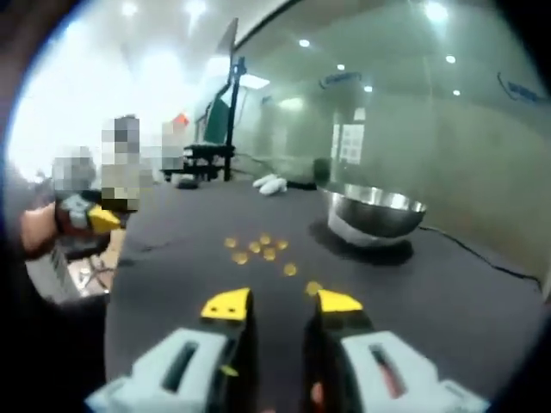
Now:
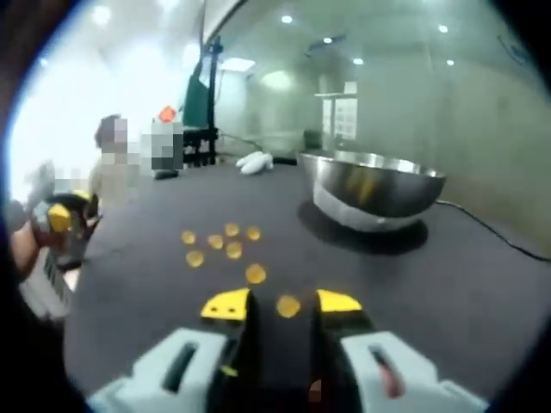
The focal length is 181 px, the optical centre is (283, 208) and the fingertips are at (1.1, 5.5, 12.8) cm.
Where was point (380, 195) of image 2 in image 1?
[374, 221]
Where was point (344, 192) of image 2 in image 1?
[350, 218]
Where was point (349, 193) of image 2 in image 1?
[354, 219]
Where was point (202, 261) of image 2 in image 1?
[246, 260]
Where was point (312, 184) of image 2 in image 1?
[327, 211]
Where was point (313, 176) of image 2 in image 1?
[329, 206]
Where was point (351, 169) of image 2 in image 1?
[356, 204]
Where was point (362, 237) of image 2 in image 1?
[360, 251]
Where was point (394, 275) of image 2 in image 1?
[388, 283]
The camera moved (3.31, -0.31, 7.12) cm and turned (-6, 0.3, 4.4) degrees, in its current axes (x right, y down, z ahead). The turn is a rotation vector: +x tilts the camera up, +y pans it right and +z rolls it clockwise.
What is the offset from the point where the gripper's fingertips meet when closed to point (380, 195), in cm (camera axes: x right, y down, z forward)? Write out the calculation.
Same point in image 1: (374, 221)
Lens distortion: small
Without the rotation = (374, 221) rotated by (6, -0.3, -4.4) degrees = (373, 195)
Parallax in x = 373 - 380 = -7 px, too small to triangulate
Depth ≈ 13.9 cm
Right of the camera ≈ 8.2 cm
Down from the camera ≈ -1.1 cm
From the fingertips = (right, down, depth) - fingertips = (8.2, -1.1, 13.9) - (1.1, 5.5, 12.8) = (7.1, -6.6, 1.1) cm
If I closed now, would that point be between the fingertips? no
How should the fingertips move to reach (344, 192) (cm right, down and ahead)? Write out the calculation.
Same point in image 1: (350, 218)
Lens distortion: small
Without the rotation = (350, 218) rotated by (6, -0.3, -4.4) degrees = (349, 194)
Parallax in x = 349 - 344 = 5 px, too small to triangulate
Depth ≈ 15.6 cm
Right of the camera ≈ 5.5 cm
Down from the camera ≈ -1.5 cm
From the fingertips = (right, down, depth) - fingertips = (5.5, -1.5, 15.6) - (1.1, 5.5, 12.8) = (4.4, -7.0, 2.8) cm
If I closed now, would that point be between the fingertips? no
